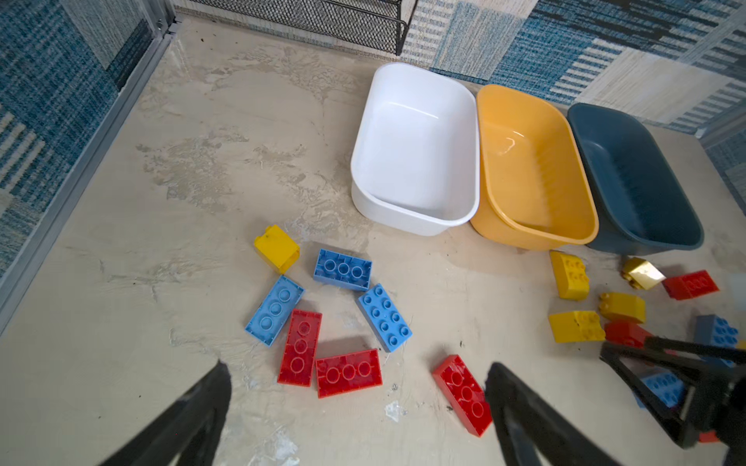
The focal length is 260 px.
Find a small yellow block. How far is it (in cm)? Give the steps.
Pixel: (278, 249)
Edges: (263, 235), (292, 264)
Span in pixels = sqrt((292 - 263)^2 + (264 - 235)^2) = 41 px
Physical span: about 4.4 cm
Distance = focal length * physical span / span in pixels = 260 * 4.4 / 41 = 27.9 cm
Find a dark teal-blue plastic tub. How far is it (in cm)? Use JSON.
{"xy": [649, 222], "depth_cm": 42.9}
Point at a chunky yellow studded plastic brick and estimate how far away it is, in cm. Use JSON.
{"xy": [576, 326], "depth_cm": 31.3}
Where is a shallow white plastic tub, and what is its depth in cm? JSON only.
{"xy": [415, 156], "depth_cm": 41.2}
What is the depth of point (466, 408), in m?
0.269
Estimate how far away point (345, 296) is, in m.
0.311
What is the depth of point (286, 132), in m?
0.389
